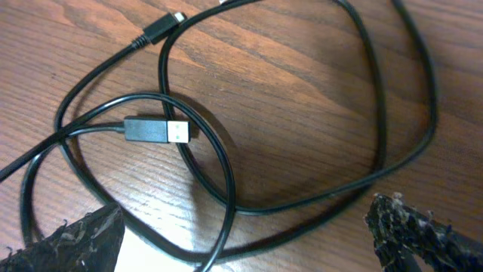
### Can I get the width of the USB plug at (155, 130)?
1.3 centimetres

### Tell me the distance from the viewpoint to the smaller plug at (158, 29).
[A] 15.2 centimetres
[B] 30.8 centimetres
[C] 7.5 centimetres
[A]

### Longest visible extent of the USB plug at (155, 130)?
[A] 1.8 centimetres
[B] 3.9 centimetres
[B]

